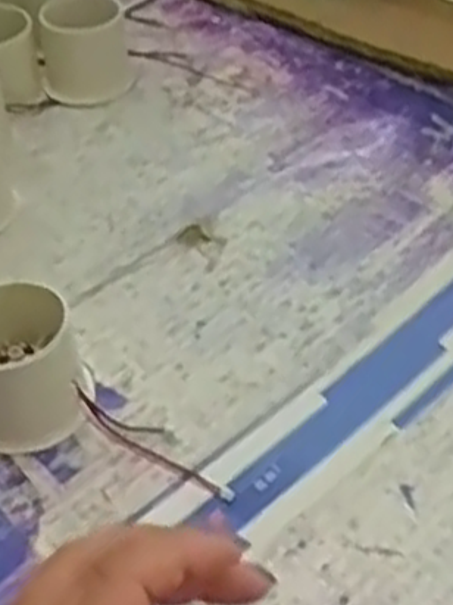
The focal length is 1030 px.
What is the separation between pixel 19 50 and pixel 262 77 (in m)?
0.15

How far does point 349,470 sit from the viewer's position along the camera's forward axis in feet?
1.39

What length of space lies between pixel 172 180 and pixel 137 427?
0.571 ft

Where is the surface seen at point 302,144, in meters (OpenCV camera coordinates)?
(0.043, -0.090, 0.583)

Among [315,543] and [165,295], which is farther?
[165,295]

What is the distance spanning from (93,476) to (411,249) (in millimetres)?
189

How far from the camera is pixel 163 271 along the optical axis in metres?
0.52

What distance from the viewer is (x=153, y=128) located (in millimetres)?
608

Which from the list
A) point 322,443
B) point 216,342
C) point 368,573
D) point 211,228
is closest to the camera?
point 368,573

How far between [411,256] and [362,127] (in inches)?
4.83

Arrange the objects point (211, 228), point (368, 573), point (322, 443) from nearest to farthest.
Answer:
point (368, 573)
point (322, 443)
point (211, 228)

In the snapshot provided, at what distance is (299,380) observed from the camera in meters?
0.46

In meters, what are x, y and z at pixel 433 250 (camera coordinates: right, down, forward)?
(0.100, -0.025, 0.501)

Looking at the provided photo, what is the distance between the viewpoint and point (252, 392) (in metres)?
0.46

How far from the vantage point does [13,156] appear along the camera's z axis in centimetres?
59.0

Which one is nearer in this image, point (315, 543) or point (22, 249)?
point (315, 543)

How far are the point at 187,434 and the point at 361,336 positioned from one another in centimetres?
9.3

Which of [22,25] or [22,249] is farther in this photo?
[22,25]

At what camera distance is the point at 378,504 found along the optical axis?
1.358 ft

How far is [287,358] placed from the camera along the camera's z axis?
47.0 cm

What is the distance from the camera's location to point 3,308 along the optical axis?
435mm

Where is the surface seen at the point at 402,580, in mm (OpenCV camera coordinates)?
(64, 101, 391)

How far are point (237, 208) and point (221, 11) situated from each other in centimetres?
22.0
